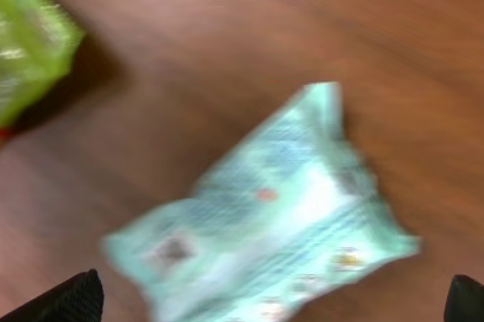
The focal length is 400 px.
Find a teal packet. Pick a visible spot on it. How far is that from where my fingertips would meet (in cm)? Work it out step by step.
Where the fingertips would meet: at (272, 294), depth ≈ 9.5 cm
Teal packet: at (283, 229), depth ≈ 17.4 cm
Ahead = object depth - fingertip depth = 17.4 - 9.5 = 7.9 cm
Right of the fingertips ≈ 0.5 cm
Down from the fingertips ≈ 0.1 cm
Straight-line distance = √(ahead² + right² + down²) = √(7.9² + 0.5² + 0.1²) = 7.9 cm
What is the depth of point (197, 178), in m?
0.20
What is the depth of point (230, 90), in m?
0.20
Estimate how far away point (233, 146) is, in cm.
19.8
